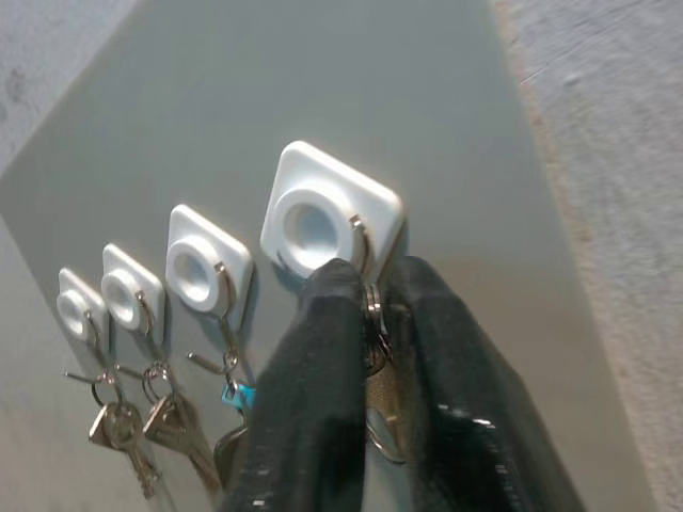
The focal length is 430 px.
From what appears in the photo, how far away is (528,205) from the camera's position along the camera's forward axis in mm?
97

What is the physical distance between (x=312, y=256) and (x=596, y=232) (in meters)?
0.072

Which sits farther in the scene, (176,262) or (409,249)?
(176,262)

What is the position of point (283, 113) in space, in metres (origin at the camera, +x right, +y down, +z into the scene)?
(-0.016, -0.039, 0.123)

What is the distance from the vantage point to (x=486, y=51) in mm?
92

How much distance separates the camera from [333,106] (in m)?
0.114

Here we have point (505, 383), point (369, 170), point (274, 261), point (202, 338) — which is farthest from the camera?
point (202, 338)

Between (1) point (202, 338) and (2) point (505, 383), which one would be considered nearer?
(2) point (505, 383)

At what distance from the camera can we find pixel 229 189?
5.77 inches

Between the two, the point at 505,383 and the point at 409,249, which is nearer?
the point at 505,383

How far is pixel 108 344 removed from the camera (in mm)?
242

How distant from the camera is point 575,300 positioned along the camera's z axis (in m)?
0.099

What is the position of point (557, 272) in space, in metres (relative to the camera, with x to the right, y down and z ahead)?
(0.050, 0.005, 0.099)

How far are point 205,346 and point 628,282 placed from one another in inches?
6.26

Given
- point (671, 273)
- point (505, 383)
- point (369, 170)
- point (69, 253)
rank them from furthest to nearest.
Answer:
point (69, 253) > point (369, 170) > point (671, 273) > point (505, 383)

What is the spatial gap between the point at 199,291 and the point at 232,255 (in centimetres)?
2.6

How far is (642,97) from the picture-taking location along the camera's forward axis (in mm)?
83

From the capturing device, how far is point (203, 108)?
0.142 m

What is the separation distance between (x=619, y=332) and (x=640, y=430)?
0.026 m

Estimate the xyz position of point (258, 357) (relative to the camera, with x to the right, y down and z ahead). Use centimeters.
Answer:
(-3.2, 4.1, 16.6)

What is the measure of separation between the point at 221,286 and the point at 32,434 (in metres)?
0.411

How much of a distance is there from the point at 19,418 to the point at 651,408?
1.715 ft

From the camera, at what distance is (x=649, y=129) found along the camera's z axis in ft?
0.275
